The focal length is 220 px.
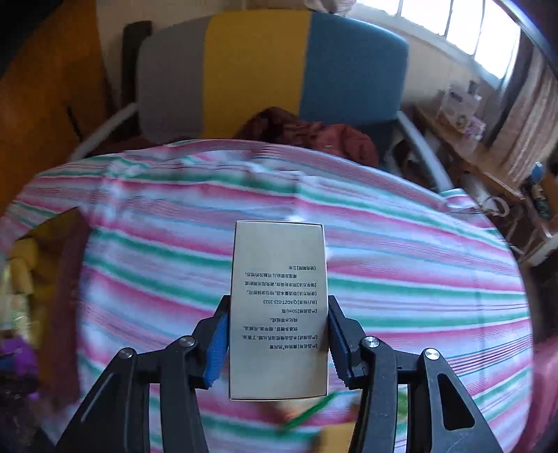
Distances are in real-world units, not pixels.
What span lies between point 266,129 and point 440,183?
1.530 ft

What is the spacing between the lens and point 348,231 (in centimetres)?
29.1

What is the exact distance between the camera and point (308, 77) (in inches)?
22.81

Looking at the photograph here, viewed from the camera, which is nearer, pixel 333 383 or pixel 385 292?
pixel 333 383

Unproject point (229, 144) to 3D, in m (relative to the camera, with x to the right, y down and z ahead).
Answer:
(-0.094, -0.196, 0.383)

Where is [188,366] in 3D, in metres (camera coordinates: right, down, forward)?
(-0.035, 0.048, 0.068)

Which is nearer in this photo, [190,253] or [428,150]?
[190,253]

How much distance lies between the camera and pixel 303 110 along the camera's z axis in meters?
0.67

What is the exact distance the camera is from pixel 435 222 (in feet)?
1.04

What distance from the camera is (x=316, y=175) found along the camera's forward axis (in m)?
0.34

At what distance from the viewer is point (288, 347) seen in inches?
3.85

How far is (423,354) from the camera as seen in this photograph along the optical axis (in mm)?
65

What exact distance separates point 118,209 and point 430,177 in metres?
0.70

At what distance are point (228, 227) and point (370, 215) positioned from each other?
21.4cm

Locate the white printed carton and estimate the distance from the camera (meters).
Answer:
[279,307], 0.105 meters

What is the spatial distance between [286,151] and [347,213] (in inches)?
5.94

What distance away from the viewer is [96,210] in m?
0.28
